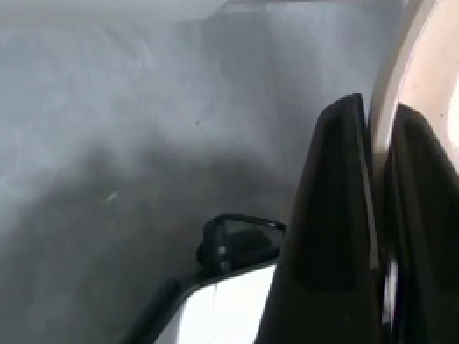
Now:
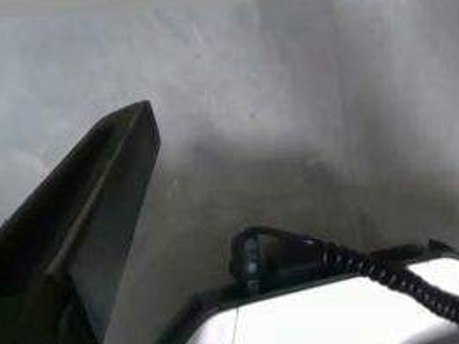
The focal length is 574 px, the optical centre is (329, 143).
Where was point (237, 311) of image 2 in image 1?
[215, 286]
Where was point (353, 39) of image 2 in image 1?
[284, 54]
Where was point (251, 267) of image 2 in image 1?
[221, 250]
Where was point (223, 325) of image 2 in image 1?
[203, 300]
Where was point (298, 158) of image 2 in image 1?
[239, 162]
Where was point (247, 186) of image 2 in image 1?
[194, 190]
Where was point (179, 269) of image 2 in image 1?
[131, 271]
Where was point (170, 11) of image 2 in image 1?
[119, 27]
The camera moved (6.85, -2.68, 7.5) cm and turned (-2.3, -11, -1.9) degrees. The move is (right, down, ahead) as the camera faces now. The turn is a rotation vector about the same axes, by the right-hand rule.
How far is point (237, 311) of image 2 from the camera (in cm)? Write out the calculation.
In image 1: (215, 286)
Lens distortion: small
Corrected for the turn = (215, 286) rotated by (2.3, 11, 1.9) degrees = (323, 257)
Parallax in x = 323 - 237 = 86 px
Pixels from centre = 323 - 329 = -6 px
Depth = (focal length * move right - pixels from centre * move ahead) / parallax = (574 * 6.85 - (-6) * 7.5) / 86 = (3931.9 - (-45)) / 86 = 3976.9 / 86 = 46.2 cm
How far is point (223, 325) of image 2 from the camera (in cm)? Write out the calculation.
In image 1: (203, 300)
Lens distortion: small
Corrected for the turn = (203, 300) rotated by (2.3, 11, 1.9) degrees = (311, 270)
Parallax in x = 311 - 223 = 88 px
Pixels from centre = 311 - 329 = -18 px
Depth = (focal length * move right - pixels from centre * move ahead) / parallax = (574 * 6.85 - (-18) * 7.5) / 88 = (3931.9 - (-135)) / 88 = 4066.9 / 88 = 46.2 cm
